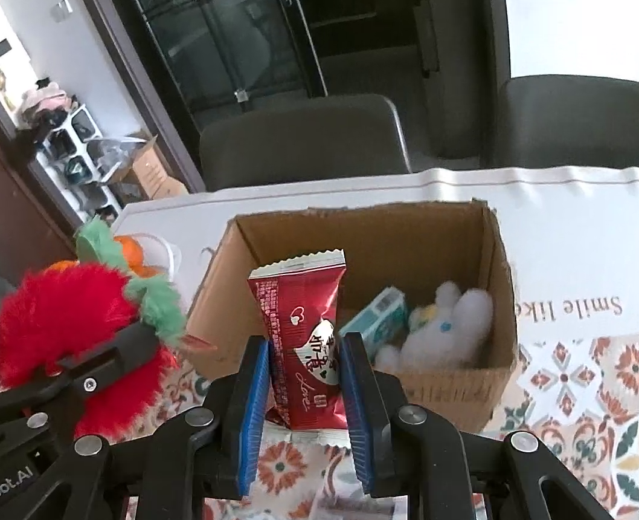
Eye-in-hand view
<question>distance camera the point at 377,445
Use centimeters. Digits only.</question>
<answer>7.3</answer>
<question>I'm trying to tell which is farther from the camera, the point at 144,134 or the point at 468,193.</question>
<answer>point at 144,134</answer>
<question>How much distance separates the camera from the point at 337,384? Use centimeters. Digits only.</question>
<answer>11.3</answer>
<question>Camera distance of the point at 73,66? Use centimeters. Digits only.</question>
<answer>130.9</answer>
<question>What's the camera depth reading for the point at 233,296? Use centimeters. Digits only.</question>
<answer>33.8</answer>
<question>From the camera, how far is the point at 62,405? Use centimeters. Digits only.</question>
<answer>8.5</answer>
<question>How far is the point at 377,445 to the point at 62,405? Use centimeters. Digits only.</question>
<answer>8.9</answer>
